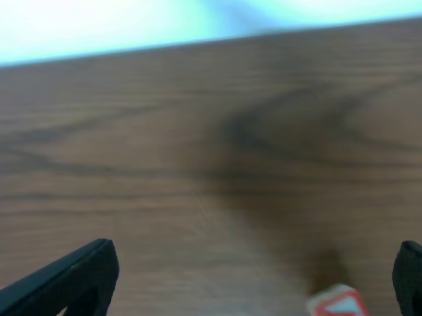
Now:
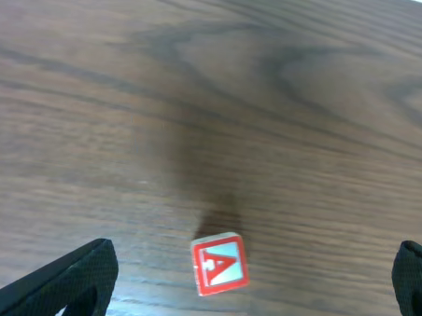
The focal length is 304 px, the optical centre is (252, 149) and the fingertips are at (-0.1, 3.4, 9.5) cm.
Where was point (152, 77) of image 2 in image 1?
[225, 160]
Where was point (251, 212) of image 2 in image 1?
[355, 261]
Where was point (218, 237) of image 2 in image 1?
[333, 294]
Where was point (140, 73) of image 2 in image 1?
[214, 160]
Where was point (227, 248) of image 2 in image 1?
[345, 304]
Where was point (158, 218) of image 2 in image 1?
[260, 287]
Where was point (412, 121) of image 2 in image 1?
out of view
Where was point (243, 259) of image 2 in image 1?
[365, 312]
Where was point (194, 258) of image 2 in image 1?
out of view
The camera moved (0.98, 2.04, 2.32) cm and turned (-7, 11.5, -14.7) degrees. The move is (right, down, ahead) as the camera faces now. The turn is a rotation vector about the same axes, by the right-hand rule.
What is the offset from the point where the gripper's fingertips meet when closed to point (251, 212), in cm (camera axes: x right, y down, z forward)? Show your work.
Same point in image 1: (355, 261)
Lens distortion: small, but the parallax is too slight for a reliable depth
Depth by eye ≈ 22.0 cm
Right of the camera = (x − centre x) × depth ÷ focal length = (251 − 252) × 22.0 ÷ 304 = -0.1 cm
Down from the camera = (y − centre y) × depth ÷ focal length = (212 − 149) × 22.0 ÷ 304 = 4.6 cm
From the fingertips = (right, down, depth) − fingertips = (-0.1, 4.6, 22.0) − (-0.1, 3.4, 9.5) = (0.0, 1.2, 12.5) cm
If I closed now, would that point be between the fingertips? no
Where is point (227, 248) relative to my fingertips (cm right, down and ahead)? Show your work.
Same point in image 1: (345, 304)
Lens distortion: small
Corrected for the turn = (345, 304) rotated by (7, -11.5, 14.7) degrees = (245, 266)
Shift in x = 245 − 227 = 18 px
Pixels from centre = 245 − 252 = -7 px
Depth = (focal length × move right − pixels from centre × move ahead) ÷ shift = (304 × 0.98 − (-7) × 2.32) ÷ 18 = (297.92 − (-16.24)) ÷ 18 = 314.16 ÷ 18 = 17.5 cm
Right of the camera = (x − centre x) × depth ÷ focal length = (227 − 252) × 17.5 ÷ 304 = -1.4 cm
Down from the camera = (y − centre y) × depth ÷ focal length = (248 − 149) × 17.5 ÷ 304 = 5.7 cm
From the fingertips = (right, down, depth) − fingertips = (-1.4, 5.7, 17.5) − (-0.1, 3.4, 9.5) = (-1.3, 2.3, 8.0) cm
If I closed now, would that point be between the fingertips? no
